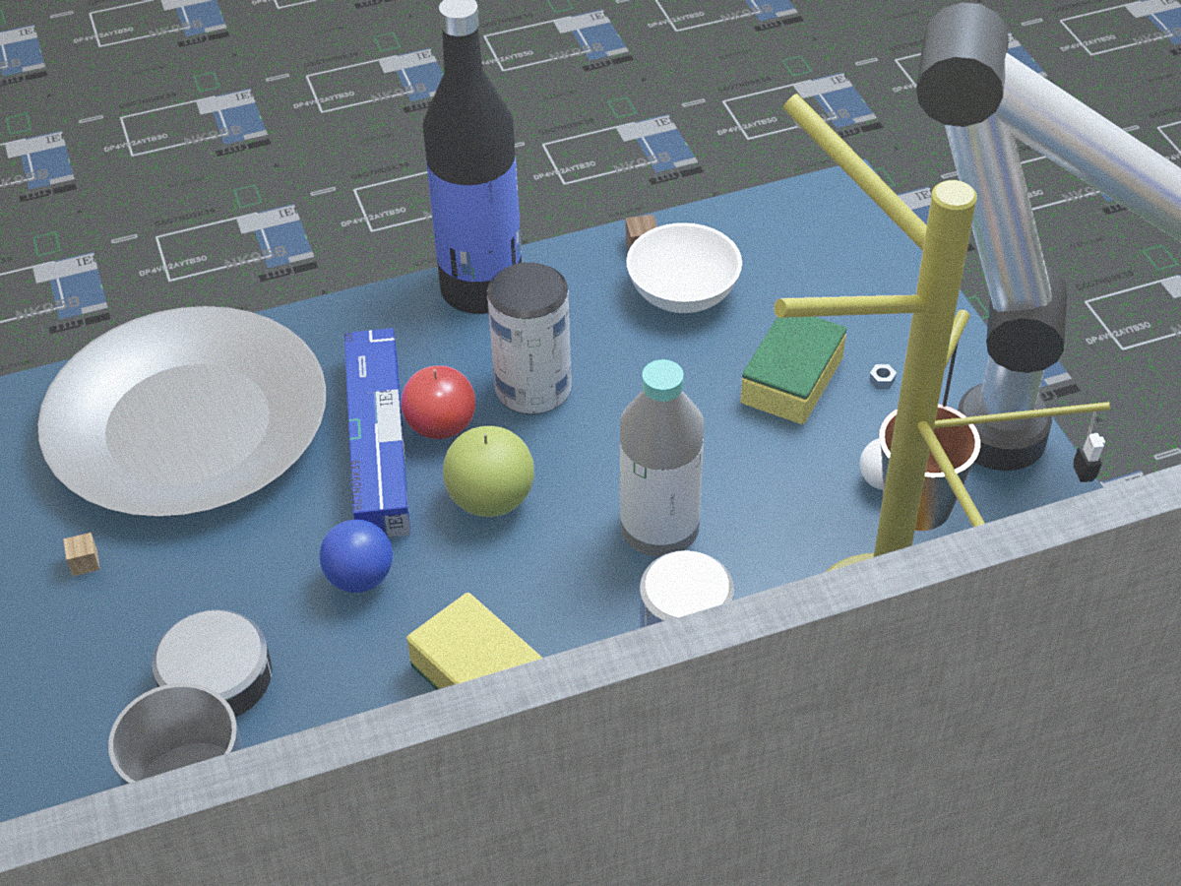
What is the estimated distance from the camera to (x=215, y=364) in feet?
5.213

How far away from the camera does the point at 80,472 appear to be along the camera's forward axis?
1491mm

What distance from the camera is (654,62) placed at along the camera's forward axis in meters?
3.244

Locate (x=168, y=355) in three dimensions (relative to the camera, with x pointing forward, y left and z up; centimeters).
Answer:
(159.2, 37.1, 7.7)

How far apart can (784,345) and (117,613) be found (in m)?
0.592

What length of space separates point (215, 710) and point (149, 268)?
1740 millimetres

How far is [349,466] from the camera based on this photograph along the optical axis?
1.513m

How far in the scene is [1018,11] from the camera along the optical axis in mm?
3330

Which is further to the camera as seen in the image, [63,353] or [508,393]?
[63,353]

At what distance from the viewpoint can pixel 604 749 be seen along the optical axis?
71.4cm

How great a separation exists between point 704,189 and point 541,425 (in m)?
1.543

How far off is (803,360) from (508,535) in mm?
295

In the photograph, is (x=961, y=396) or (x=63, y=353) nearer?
(x=961, y=396)

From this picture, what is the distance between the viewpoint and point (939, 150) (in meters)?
3.068

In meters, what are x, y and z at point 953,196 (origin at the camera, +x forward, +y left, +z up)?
(1.080, -0.216, 0.147)

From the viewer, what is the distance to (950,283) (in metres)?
1.119

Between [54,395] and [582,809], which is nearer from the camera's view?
[582,809]
